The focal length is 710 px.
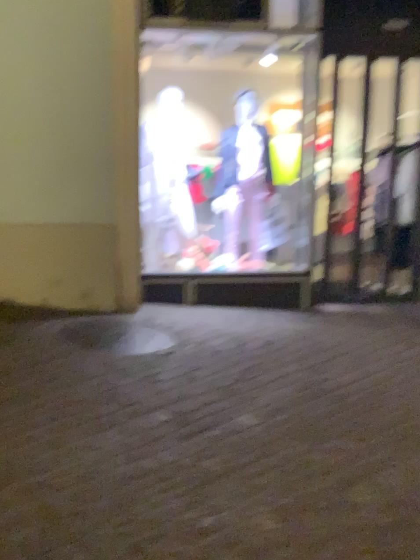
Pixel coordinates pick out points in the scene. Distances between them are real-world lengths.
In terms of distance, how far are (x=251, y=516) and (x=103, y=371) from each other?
154 cm

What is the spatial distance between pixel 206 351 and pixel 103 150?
5.37ft

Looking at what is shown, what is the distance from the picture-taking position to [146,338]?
4471 millimetres

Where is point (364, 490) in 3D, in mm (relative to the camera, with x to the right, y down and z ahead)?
(590, 805, 2710)

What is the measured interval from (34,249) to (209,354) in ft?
5.03

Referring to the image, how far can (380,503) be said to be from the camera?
103 inches

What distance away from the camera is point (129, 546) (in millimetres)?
2208

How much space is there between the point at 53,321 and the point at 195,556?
2725 millimetres

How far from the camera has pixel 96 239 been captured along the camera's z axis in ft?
16.3

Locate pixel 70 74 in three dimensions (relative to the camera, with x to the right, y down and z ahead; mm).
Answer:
(-943, -1388, 4783)

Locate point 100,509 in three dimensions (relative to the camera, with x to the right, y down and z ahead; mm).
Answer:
(-379, 795, 2401)

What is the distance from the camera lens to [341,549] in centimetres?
231

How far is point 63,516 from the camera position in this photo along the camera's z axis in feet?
7.66

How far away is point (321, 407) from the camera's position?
11.5 ft

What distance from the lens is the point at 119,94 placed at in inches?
190

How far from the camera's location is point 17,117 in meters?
4.77
